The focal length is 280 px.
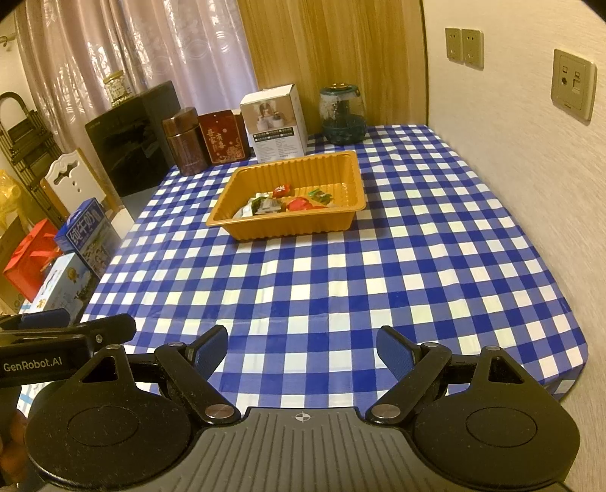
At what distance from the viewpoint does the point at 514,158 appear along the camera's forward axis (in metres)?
0.391

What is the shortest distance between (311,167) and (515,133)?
16.79 inches

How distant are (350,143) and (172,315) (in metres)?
0.618

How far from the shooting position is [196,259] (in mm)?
508

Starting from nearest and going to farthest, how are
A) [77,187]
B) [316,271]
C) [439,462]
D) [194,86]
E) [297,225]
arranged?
[439,462], [316,271], [297,225], [77,187], [194,86]

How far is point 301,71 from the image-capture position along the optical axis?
675mm

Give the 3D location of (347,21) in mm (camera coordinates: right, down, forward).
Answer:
(124, -659, 558)

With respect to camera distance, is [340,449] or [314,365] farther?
[314,365]

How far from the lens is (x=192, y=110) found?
2.241ft

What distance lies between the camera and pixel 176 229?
0.589 metres

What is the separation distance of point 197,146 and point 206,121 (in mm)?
85

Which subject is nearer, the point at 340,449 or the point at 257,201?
the point at 340,449

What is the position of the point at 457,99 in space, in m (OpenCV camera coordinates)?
(0.387, -0.406, 0.545)

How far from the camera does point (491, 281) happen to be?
1.160ft

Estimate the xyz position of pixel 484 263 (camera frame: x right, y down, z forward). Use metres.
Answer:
(0.284, 0.003, 0.378)

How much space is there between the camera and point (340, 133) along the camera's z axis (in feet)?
2.301

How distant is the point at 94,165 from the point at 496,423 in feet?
6.895

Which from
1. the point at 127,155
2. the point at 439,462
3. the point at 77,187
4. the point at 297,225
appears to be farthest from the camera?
the point at 77,187

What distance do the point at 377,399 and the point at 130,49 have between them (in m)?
1.977

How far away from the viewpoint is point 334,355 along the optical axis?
331 mm

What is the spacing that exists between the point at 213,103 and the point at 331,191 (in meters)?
1.350

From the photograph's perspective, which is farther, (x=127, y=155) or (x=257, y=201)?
(x=127, y=155)

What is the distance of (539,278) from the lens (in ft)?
1.082
